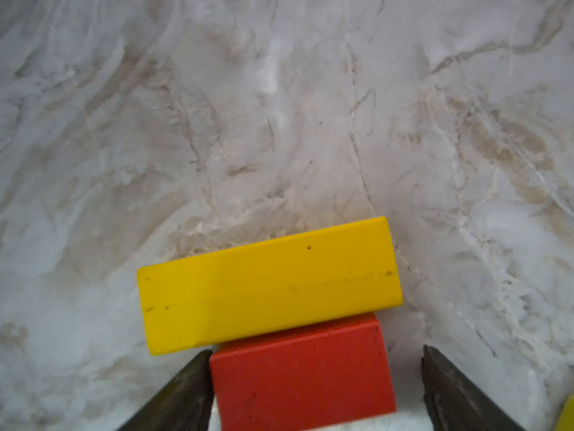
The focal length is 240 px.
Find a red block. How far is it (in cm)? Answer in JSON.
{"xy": [305, 373], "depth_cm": 7.7}
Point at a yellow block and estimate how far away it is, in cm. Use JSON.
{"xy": [269, 284], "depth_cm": 8.4}
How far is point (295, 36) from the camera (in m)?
0.102
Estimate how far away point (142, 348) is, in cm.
9.8
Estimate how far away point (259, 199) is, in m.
0.099
